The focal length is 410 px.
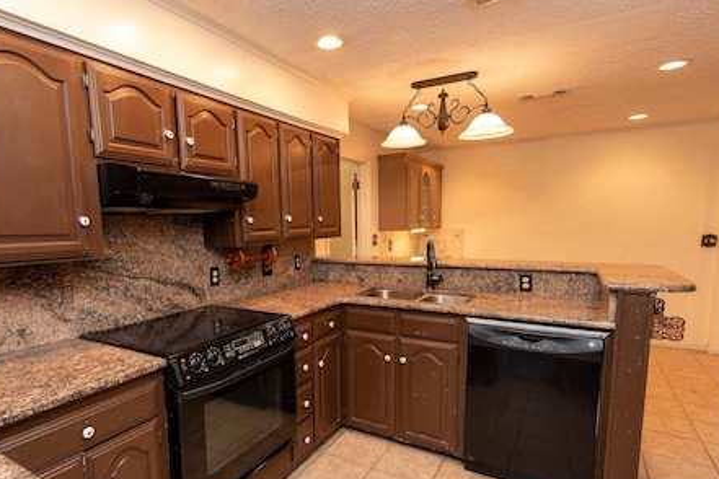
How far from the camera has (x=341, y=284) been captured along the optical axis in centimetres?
326

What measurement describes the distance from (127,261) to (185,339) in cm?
60

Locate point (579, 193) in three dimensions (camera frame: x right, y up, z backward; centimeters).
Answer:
(248, 50, -510)

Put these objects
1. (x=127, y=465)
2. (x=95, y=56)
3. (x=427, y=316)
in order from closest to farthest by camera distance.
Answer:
(x=127, y=465) → (x=95, y=56) → (x=427, y=316)

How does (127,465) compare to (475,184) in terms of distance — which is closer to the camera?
(127,465)

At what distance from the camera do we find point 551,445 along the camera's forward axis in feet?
7.01

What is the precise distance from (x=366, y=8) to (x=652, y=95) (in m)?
2.78

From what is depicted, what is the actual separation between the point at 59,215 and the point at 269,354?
41.2 inches

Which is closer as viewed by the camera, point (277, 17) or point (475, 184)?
point (277, 17)

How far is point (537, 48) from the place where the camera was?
8.48 feet

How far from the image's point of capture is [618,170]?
16.2 feet

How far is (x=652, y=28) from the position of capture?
7.85 feet

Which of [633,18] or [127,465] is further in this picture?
[633,18]

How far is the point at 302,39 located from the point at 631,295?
2045 mm

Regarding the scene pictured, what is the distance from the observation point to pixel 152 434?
142 cm

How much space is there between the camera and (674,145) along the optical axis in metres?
4.73

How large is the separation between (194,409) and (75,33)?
59.0 inches

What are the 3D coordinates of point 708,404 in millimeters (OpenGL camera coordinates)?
(2578, -1259, -3302)

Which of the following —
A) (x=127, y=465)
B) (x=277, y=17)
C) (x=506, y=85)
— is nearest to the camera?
(x=127, y=465)

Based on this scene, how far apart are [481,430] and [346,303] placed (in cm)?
106

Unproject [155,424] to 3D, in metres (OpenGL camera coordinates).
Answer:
(-0.77, -0.70, -1.44)

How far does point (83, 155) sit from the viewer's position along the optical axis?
153cm

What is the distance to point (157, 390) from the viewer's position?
1.44 meters
